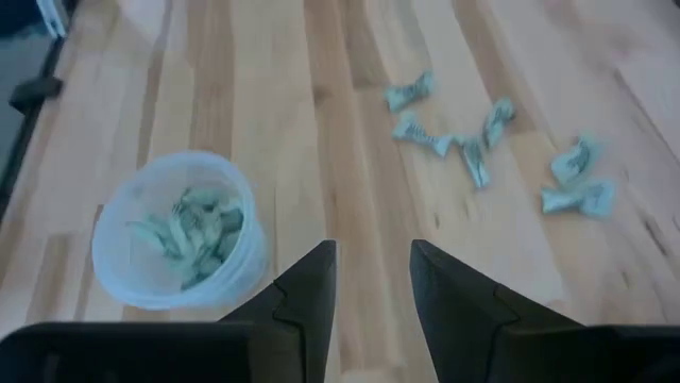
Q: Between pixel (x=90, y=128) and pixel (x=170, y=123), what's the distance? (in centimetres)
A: 9.6 cm
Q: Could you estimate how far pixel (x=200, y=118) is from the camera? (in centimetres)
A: 37.1 cm
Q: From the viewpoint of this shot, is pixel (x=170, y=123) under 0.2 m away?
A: no
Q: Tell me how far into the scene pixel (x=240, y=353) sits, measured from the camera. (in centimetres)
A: 3.6 cm
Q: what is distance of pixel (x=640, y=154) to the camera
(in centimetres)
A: 29.8 cm
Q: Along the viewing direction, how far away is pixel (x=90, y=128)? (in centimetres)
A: 38.3 cm
